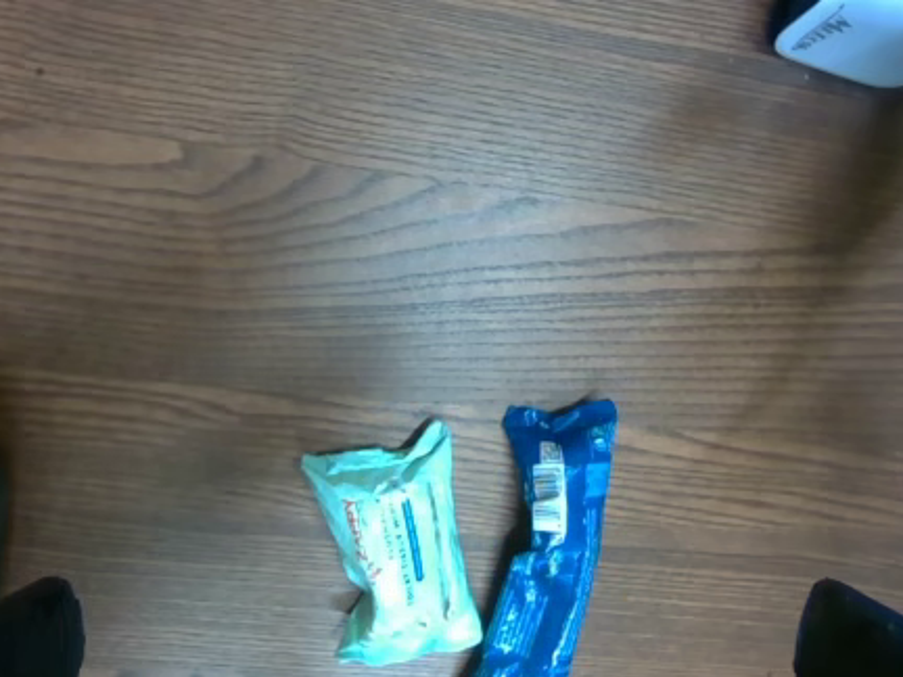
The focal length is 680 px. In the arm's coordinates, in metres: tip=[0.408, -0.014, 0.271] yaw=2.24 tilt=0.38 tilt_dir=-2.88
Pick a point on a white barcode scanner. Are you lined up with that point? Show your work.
White barcode scanner: pixel (878, 42)
Going straight down, the gripper lands at: (348, 385)
Gap right in the picture ≈ 0.267 m
Gap up in the picture ≈ 0.179 m
Picture right, in the arm's axes = (cos(yaw), sin(yaw)) = (cos(2.24), sin(2.24)) = (-0.620, 0.784)
Picture up, in the arm's axes = (-sin(yaw), cos(yaw)) = (-0.784, -0.620)
Move = gap right × picture right + gap up × picture up = 0.267 × (-0.620, 0.784) + 0.179 × (-0.784, -0.620) = (-0.306, 0.098) m
New position = tip + move = (0.408, -0.014) + (-0.306, 0.098) = (0.102, 0.084) m
Length of the move = √((-0.306)² + 0.098²) = 0.321 m
Lined up (within 0.02 m)? 0.321 ≥ 0.02, so no
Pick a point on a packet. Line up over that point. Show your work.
Packet: pixel (381, 487)
Going straight down, the gripper lands at: (348, 385)
Gap right in the picture ≈ 0.016 m
Gap up in the picture ≈ -0.049 m
Picture right, in the arm's axes = (cos(yaw), sin(yaw)) = (cos(2.24), sin(2.24)) = (-0.620, 0.784)
Picture up, in the arm's axes = (-sin(yaw), cos(yaw)) = (-0.784, -0.620)
Move = gap right × picture right + gap up × picture up = 0.016 × (-0.620, 0.784) + (-0.049) × (-0.784, -0.620) = (0.028, 0.043) m
New position = tip + move = (0.408, -0.014) + (0.028, 0.043) = (0.436, 0.029) m
Length of the move = √(0.028² + 0.043²) = 0.051 m
Lined up already (within 0.02 m)? 0.051 ≥ 0.02, so no
